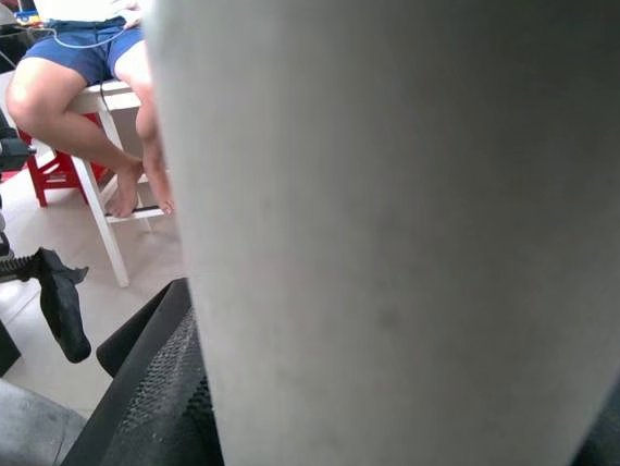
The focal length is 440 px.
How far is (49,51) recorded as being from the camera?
103.4 cm

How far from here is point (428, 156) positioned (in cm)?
4.3

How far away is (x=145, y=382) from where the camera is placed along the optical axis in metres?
0.064

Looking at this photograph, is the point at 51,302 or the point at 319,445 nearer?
the point at 319,445

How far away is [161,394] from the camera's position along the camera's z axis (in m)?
0.063

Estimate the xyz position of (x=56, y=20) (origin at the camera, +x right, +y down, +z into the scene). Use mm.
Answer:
(-652, -546, 1111)

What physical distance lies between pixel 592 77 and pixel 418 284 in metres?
0.026

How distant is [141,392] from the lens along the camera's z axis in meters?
0.063

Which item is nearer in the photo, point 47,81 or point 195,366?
point 195,366

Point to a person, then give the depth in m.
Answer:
(76,62), 1.053 m

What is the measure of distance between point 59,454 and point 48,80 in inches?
35.89

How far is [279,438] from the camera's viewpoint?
0.061 meters

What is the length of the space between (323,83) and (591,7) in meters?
0.024

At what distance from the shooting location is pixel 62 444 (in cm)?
38.4

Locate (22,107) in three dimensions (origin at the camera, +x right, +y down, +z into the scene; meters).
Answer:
(-0.647, -0.283, 0.977)

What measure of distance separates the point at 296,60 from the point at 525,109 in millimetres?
22

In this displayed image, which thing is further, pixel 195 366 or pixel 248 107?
pixel 195 366

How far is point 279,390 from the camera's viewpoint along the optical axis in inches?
2.28
